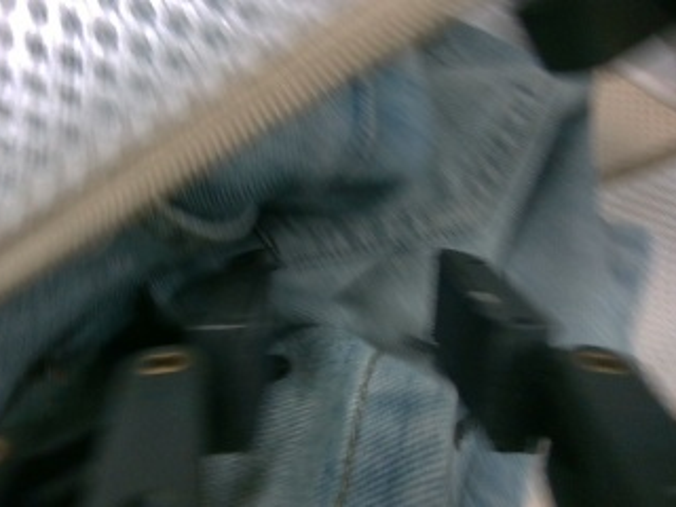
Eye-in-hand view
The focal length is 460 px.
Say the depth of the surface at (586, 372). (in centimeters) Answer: About 6.6 cm
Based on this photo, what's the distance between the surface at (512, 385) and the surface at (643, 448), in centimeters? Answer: About 2.0 cm
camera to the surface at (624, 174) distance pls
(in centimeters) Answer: About 21.8 cm
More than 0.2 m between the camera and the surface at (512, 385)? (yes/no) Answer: No
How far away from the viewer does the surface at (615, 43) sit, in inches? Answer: About 2.8 in
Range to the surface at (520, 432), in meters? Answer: About 0.070 m
